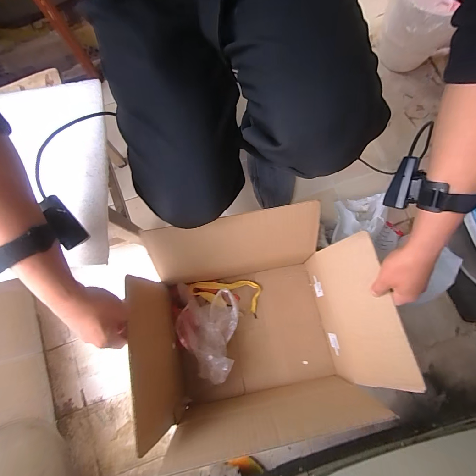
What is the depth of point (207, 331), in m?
0.519
